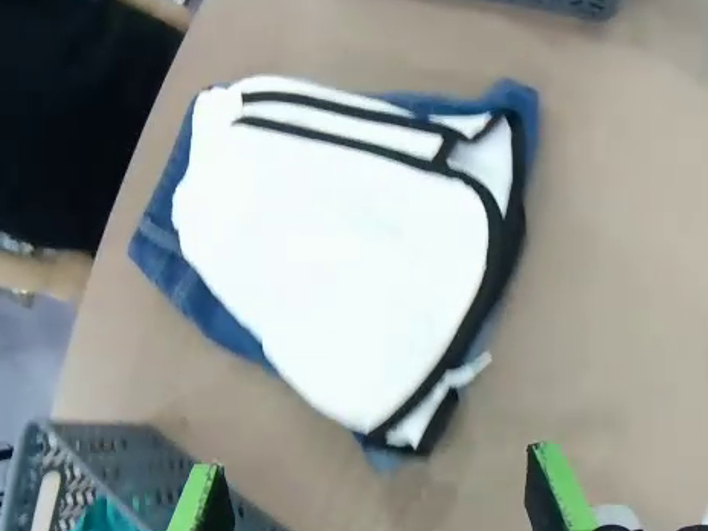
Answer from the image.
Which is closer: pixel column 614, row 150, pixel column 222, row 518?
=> Pixel column 222, row 518
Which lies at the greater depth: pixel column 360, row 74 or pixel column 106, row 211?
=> Pixel column 106, row 211
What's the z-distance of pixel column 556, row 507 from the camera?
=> 10.9 cm
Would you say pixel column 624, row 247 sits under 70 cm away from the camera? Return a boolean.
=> True
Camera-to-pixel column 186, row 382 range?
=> 46.7 cm
